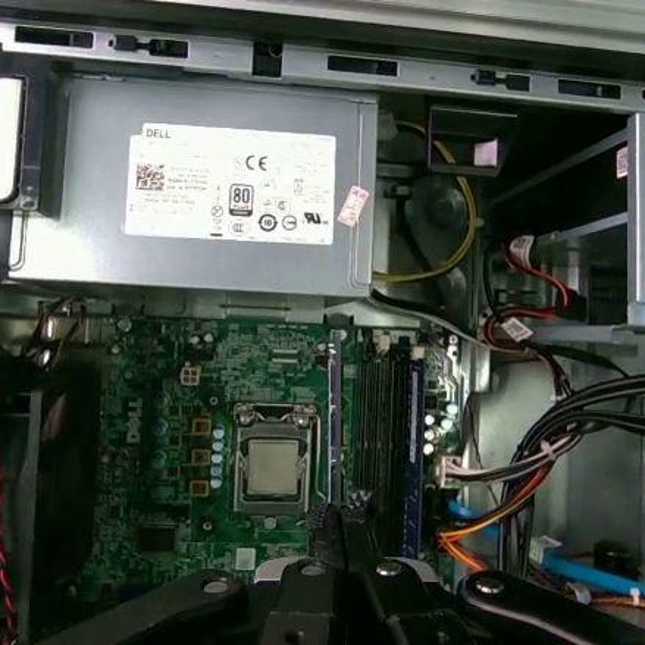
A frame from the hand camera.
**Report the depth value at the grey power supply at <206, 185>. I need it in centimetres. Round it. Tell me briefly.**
Measured from the camera, the grey power supply at <206, 185> is 22cm away.

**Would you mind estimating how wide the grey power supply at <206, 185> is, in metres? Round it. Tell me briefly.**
From the image, the width of the grey power supply at <206, 185> is estimated at 0.08m.

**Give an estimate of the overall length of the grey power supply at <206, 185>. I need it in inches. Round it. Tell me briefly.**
The actual length of the grey power supply at <206, 185> is close to 5in.

